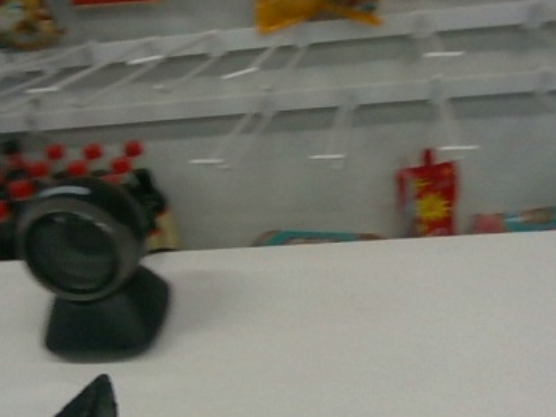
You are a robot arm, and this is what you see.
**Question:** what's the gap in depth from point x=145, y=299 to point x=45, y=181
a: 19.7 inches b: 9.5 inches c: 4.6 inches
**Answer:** a: 19.7 inches

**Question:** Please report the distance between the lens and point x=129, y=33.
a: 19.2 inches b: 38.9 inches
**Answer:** b: 38.9 inches

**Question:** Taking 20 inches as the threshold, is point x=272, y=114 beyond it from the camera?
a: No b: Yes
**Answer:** b: Yes

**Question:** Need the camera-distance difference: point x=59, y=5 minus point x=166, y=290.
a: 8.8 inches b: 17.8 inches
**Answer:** b: 17.8 inches

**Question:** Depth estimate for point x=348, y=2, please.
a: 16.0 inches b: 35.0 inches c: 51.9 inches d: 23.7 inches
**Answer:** b: 35.0 inches

